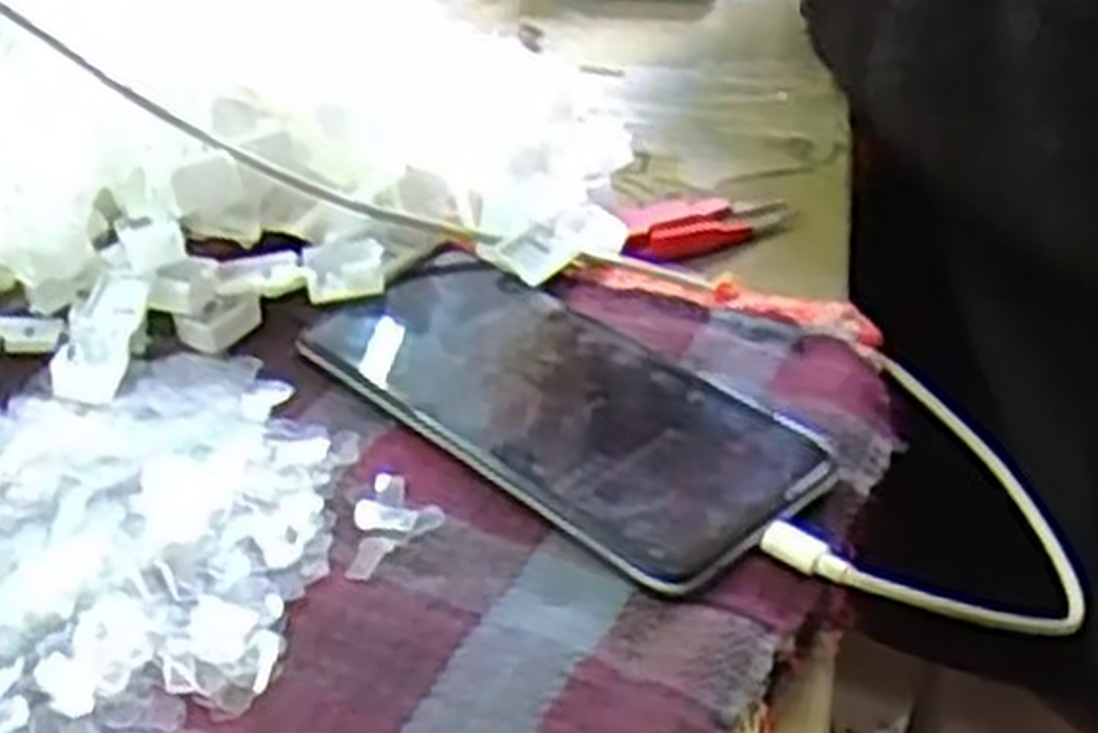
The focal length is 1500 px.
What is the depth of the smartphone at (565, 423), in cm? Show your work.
Edges: (340, 307), (755, 542)
True size across the view ≈ 14.4 cm
Size in pixels = √((755 − 340)² + (542 − 307)²) = 477 px
Distance = focal length × true size ÷ size in pixels = 1500 × 14.4 ÷ 477 = 45.3 cm
